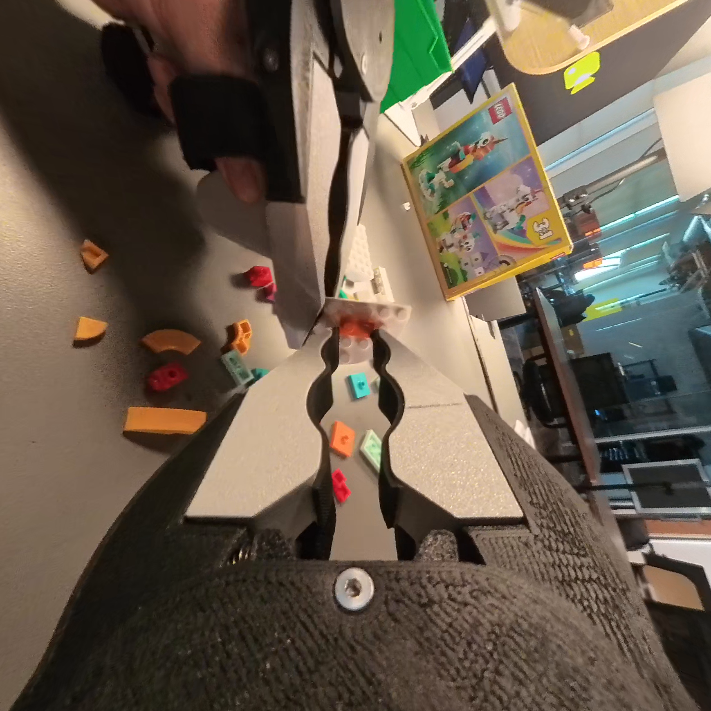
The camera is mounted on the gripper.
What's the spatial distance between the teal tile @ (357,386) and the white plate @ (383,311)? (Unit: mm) Close to 79 mm.
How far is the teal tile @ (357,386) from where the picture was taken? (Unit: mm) Depth: 220 mm.
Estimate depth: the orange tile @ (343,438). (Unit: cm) 19.4 cm or so.
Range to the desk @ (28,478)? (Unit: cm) It's about 9.4 cm away.
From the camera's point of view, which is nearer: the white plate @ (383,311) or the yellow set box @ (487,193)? The white plate sits closer.
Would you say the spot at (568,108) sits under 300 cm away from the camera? yep
